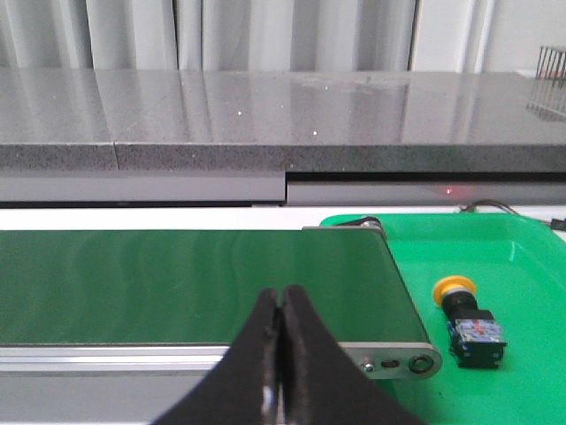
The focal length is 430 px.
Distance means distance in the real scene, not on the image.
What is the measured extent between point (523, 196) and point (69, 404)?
1.924ft

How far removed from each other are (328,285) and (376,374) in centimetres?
7.6

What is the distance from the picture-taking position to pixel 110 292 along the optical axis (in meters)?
0.328

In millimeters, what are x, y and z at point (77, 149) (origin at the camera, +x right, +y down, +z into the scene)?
(-259, -68, 560)

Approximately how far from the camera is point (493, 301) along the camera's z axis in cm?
42.5

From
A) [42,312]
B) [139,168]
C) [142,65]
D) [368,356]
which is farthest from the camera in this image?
[142,65]

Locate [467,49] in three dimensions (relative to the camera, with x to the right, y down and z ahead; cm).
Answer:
(46.3, -37.8, 108.5)

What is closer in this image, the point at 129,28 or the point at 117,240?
the point at 117,240

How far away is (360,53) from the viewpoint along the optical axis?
111.0cm

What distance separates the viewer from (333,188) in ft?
1.980

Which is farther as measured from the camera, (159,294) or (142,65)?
(142,65)

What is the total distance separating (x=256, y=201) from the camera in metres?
0.609

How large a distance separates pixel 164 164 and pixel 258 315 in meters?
0.504

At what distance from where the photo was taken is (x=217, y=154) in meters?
0.568

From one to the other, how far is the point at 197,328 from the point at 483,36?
106.9cm

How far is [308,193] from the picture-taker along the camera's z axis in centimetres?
60.7

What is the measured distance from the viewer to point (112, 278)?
34.5cm
